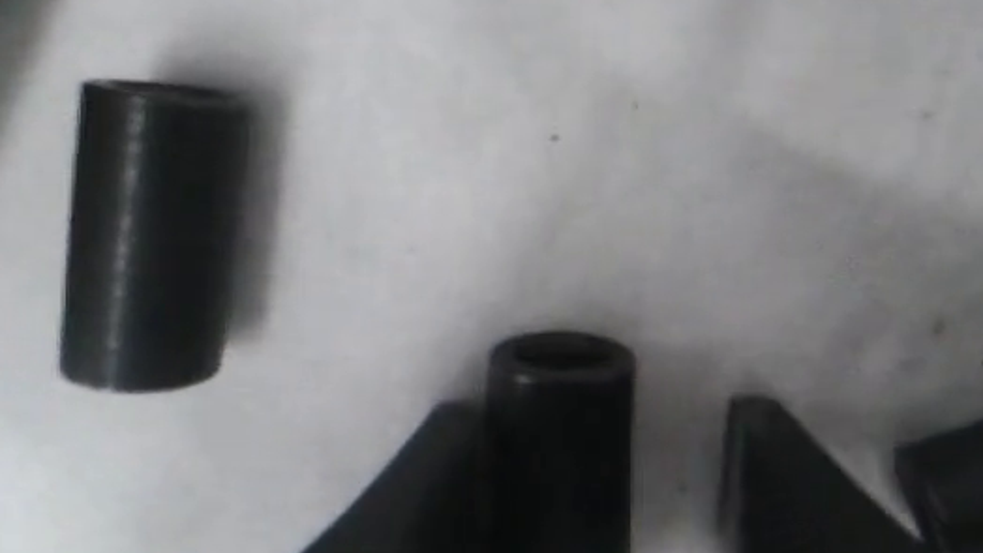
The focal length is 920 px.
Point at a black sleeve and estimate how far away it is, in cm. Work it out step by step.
Location: (559, 493)
Edge pixels: (488, 492), (630, 496)
Apparent span = √((630 - 488)² + (496 - 492)²) = 142 px
Physical span ≈ 1.6 cm
Distance = focal length · physical span / apparent span = 920 · 1.6 / 142 = 10.4 cm
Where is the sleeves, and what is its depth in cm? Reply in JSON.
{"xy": [154, 233], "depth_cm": 10.0}
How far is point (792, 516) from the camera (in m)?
0.088
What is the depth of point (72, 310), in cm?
9.9
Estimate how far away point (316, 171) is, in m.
0.117
